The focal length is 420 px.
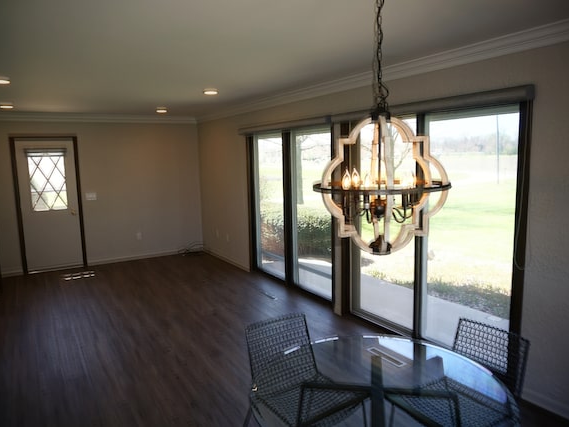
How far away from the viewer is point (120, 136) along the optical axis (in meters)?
6.83

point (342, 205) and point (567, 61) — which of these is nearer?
point (342, 205)

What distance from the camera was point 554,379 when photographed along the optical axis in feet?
8.86

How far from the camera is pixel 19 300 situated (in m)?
5.15

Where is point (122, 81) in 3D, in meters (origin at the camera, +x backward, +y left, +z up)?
(-3.80, 1.46, 1.19)

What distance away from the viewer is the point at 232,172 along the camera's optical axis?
6.37 meters

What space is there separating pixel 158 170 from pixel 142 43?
188 inches

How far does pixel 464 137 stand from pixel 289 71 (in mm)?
1495

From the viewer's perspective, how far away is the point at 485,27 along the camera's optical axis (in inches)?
96.7

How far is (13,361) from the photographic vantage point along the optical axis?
362cm

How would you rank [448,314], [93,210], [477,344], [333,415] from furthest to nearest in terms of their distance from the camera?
[93,210]
[448,314]
[477,344]
[333,415]

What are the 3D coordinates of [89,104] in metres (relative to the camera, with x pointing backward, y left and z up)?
(-5.32, 2.46, 1.37)

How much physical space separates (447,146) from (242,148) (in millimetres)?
3320

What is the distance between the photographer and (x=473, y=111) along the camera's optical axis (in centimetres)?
307

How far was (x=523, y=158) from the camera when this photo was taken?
2754 mm

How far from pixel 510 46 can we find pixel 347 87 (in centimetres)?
155

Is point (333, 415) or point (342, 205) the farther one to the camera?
point (333, 415)

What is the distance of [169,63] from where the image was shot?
3.13 meters

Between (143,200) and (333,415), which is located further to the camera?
(143,200)

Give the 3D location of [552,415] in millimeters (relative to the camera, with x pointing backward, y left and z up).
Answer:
(-2700, -1707, -1287)

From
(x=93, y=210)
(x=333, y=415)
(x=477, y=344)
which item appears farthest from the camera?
(x=93, y=210)

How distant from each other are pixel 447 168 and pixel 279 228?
270 cm

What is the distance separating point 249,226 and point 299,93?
220 centimetres
